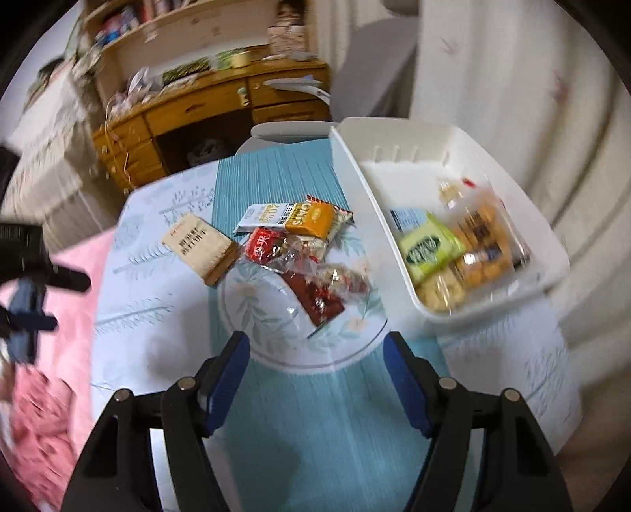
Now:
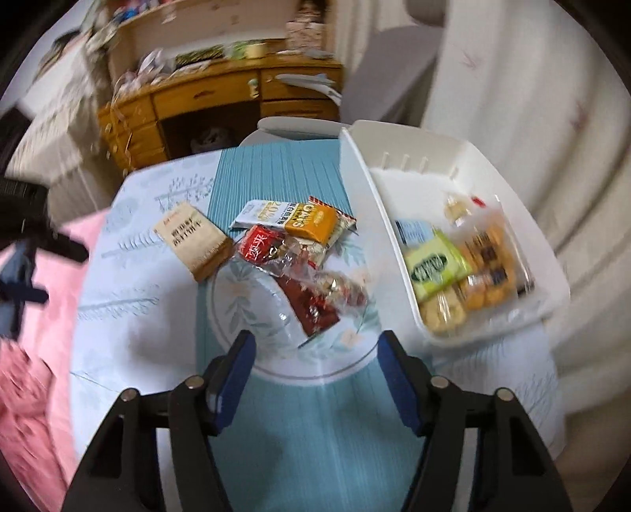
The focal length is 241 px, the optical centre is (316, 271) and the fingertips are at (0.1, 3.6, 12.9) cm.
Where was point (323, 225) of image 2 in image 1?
[321, 221]
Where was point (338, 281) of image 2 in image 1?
[338, 271]
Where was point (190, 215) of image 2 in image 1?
[195, 224]
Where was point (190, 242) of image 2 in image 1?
[197, 250]
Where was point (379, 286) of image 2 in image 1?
[379, 273]
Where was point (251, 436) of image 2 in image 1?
[268, 428]
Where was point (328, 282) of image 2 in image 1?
[329, 273]
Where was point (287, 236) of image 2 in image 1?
[288, 235]
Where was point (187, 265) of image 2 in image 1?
[197, 271]
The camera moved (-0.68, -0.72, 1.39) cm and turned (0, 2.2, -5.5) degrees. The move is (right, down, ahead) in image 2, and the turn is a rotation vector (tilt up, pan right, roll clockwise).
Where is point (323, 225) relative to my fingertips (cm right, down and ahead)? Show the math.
In image 1: (321, 221)
Lens distortion: small
Without the rotation = (321, 221) rotated by (0, -2.2, 5.5) degrees = (317, 221)
Parallax in x = 317 - 323 = -6 px, too small to triangulate
Depth ≈ 25.2 cm
Right of the camera = (x - centre x) × depth / focal length = (323 - 316) × 25.2 / 241 = 0.7 cm
Down from the camera = (y - centre y) × depth / focal length = (225 - 271) × 25.2 / 241 = -4.8 cm
Offset = (right, down, depth) - fingertips = (0.7, -4.8, 25.2) - (0.1, 3.6, 12.9) = (0.6, -8.4, 12.3) cm
If I closed now, would that point be between the fingertips? no
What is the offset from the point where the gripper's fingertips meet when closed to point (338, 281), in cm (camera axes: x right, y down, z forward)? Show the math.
In image 1: (338, 271)
Lens distortion: small
Without the rotation = (338, 271) rotated by (0, -2.2, 5.5) degrees = (329, 273)
Parallax in x = 329 - 338 = -9 px, too small to triangulate
Depth ≈ 21.7 cm
Right of the camera = (x - centre x) × depth / focal length = (338 - 316) × 21.7 / 241 = 2.0 cm
Down from the camera = (y - centre y) × depth / focal length = (281 - 271) × 21.7 / 241 = 0.9 cm
Offset = (right, down, depth) - fingertips = (2.0, 0.9, 21.7) - (0.1, 3.6, 12.9) = (1.9, -2.7, 8.8) cm
If I closed now, would that point be between the fingertips? no
